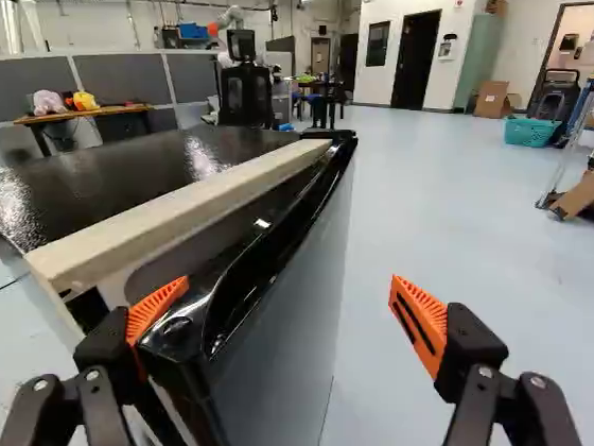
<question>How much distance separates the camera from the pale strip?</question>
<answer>around 0.23 metres</answer>
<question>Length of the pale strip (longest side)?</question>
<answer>around 0.35 metres</answer>
